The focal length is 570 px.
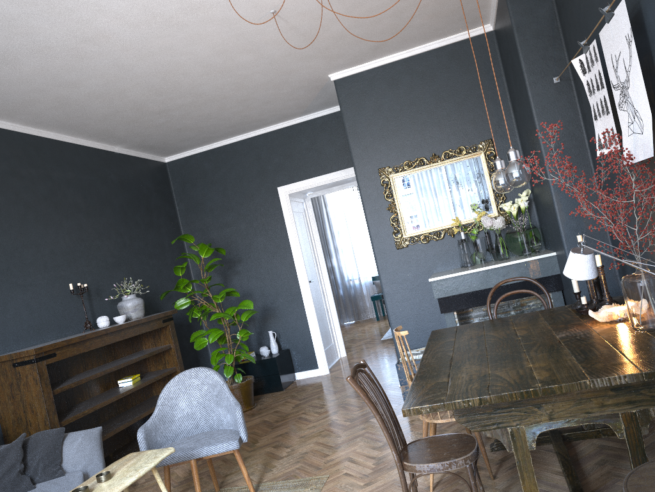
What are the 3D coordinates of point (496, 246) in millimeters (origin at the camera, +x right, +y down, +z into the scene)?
(1423, -74, 4772)

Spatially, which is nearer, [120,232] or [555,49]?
[555,49]

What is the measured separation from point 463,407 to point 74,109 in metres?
4.15

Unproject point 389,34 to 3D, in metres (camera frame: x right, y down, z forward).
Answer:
(0.51, -1.81, 4.68)

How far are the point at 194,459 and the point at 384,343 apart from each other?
4.84 m

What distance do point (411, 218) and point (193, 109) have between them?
7.61 feet

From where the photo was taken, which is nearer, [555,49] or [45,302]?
[555,49]

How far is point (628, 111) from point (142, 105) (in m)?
3.92

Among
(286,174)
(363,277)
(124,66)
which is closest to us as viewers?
(124,66)

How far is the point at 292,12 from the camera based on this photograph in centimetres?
386

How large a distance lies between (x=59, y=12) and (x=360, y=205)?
8.24 m

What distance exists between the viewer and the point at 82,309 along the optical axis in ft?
16.6

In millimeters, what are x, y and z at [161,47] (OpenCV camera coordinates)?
(-1149, -1438, 3926)

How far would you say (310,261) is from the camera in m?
7.29

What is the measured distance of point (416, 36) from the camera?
4.85m

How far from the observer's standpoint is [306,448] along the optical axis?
4.14 m

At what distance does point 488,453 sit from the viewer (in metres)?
3.31

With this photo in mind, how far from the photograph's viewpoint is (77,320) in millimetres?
4957

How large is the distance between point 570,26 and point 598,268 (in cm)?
165

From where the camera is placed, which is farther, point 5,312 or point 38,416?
point 5,312

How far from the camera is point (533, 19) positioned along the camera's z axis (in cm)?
389

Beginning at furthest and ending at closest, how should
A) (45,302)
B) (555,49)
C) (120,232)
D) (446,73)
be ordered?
1. (120,232)
2. (446,73)
3. (45,302)
4. (555,49)

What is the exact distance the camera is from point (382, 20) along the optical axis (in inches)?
171
